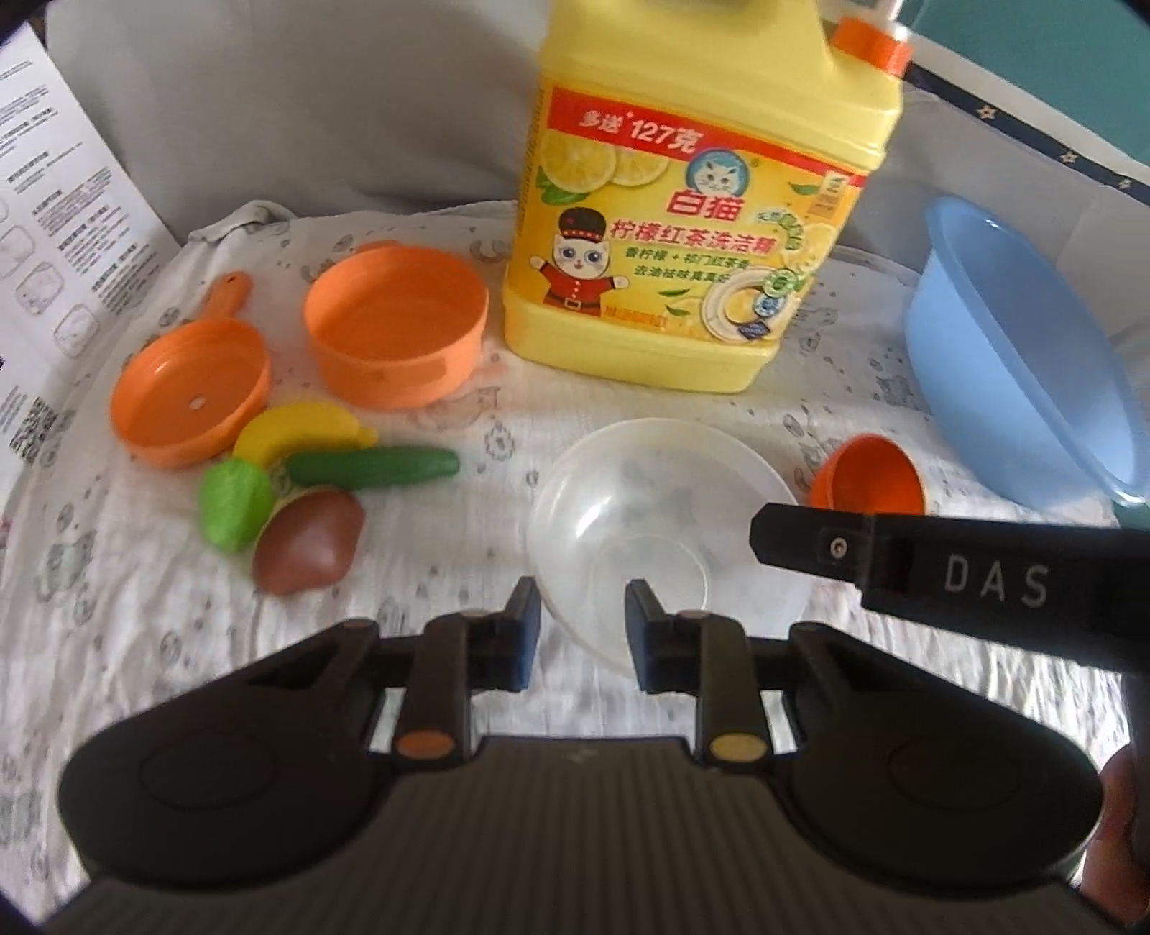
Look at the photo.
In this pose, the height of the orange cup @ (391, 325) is 3.5 cm.
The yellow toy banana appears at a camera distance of 20.4 cm.
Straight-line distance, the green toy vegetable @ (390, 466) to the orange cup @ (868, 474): 22.7 cm.
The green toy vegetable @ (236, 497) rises 3.0 cm from the bed.
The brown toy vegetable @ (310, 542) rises 2.3 cm from the bed.
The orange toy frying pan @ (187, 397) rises 2.2 cm from the bed.
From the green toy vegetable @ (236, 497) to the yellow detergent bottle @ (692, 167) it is 21.9 cm.
